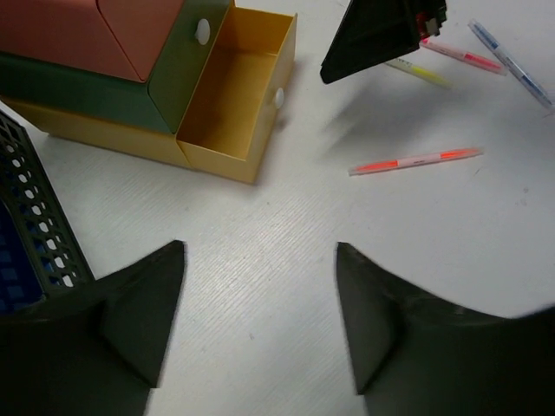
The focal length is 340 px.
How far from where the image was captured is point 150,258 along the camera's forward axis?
0.388 ft

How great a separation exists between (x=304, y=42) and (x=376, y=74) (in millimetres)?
103

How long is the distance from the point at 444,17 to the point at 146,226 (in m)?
0.333

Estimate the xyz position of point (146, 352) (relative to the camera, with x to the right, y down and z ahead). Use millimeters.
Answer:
(-38, 43, 104)

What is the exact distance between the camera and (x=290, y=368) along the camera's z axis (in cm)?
32.0

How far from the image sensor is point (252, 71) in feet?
1.393

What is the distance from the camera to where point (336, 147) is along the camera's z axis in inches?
15.39

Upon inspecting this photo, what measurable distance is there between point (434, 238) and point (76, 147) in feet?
1.384

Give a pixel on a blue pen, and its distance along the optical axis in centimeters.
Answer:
(512, 65), 41.1 centimeters

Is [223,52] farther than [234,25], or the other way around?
[223,52]

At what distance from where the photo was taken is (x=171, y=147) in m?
0.342

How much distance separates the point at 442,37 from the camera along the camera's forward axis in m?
0.434

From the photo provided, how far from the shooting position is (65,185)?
0.392 meters

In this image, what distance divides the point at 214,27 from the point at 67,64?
0.150 meters

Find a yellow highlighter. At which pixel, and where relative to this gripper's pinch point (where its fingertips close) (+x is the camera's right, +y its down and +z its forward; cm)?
[419,72], offset (18.7, -18.7, 26.5)

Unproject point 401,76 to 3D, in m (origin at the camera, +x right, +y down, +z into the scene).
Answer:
(0.161, -0.166, 0.418)

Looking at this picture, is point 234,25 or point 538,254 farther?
point 234,25

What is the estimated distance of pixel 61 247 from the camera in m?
0.336

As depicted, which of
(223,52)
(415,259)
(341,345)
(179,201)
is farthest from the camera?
(223,52)
